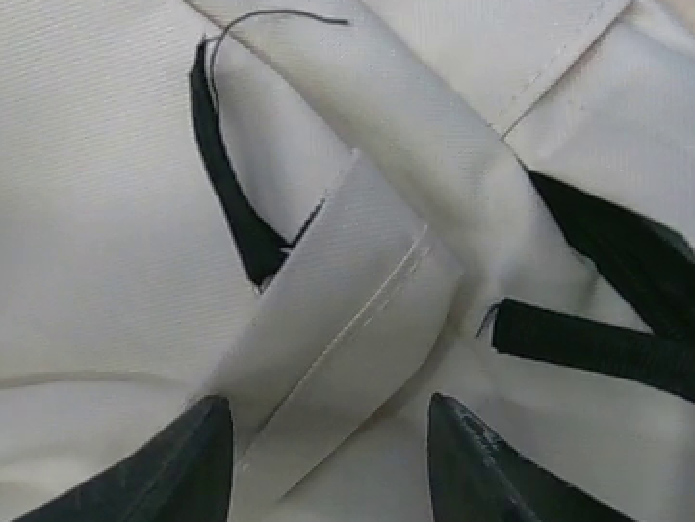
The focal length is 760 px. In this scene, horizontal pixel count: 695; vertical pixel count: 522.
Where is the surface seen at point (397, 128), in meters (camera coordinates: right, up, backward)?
(0.010, 0.027, -0.158)

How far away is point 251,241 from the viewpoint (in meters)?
0.147

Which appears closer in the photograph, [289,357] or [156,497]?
[156,497]

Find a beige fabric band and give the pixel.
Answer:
[359,261]

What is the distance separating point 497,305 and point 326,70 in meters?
0.059

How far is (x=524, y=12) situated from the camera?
16.2cm

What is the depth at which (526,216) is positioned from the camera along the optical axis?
160 mm

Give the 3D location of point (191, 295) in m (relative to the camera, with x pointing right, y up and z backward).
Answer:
(-0.032, -0.007, -0.157)

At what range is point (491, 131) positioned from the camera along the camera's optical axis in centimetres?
16.2

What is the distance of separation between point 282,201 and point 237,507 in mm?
73

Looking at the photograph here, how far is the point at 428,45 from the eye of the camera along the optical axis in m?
0.163

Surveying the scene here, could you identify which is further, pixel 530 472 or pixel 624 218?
pixel 624 218

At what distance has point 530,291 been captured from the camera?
0.159 metres

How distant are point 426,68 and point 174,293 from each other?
0.232 feet

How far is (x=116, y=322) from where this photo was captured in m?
0.165

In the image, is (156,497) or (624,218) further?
(624,218)

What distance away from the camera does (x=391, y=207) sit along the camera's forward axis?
148 mm

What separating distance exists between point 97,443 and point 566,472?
0.109 metres

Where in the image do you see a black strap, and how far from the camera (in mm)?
(628, 345), 142 mm
